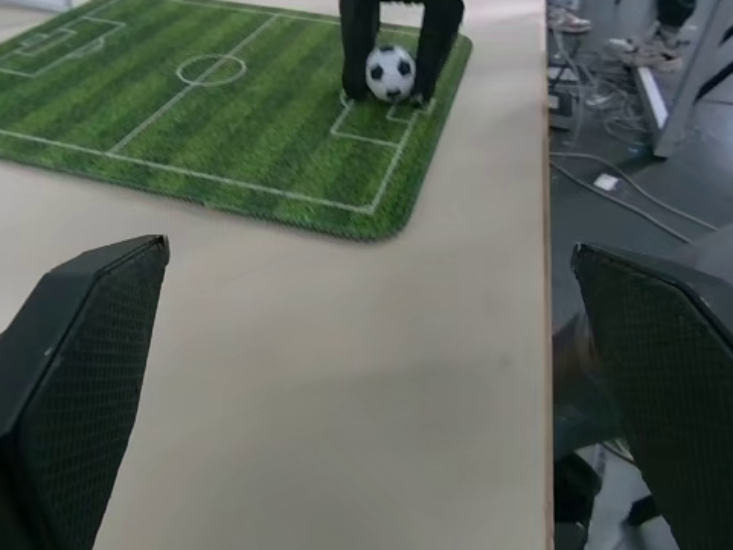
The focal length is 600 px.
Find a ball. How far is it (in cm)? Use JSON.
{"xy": [390, 73], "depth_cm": 25.6}
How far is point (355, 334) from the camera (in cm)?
16.1
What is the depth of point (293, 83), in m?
0.282
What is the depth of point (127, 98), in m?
0.266
